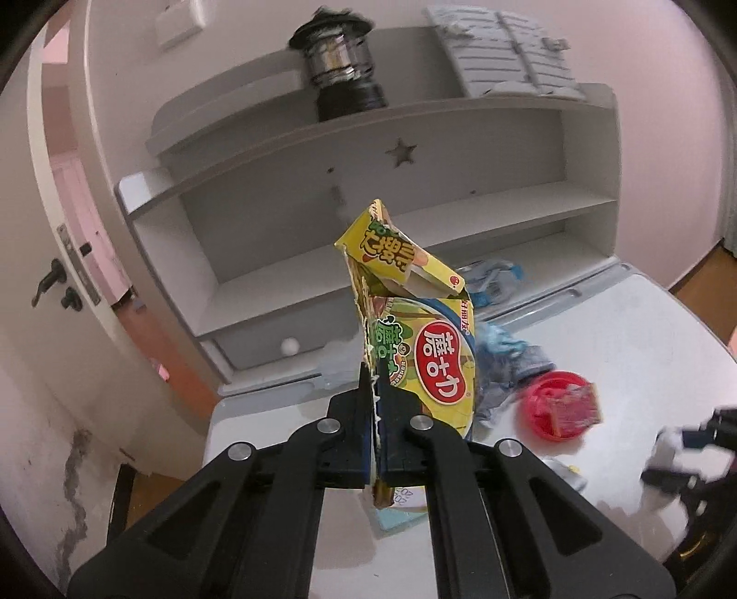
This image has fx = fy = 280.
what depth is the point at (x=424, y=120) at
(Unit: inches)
14.9 in

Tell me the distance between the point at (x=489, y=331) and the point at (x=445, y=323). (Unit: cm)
19.2 cm

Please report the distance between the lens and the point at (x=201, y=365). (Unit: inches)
22.5 in

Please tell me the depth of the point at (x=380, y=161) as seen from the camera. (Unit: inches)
16.0 in

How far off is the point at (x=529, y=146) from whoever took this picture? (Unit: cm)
41.8 cm

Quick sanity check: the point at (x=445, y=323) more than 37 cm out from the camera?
no

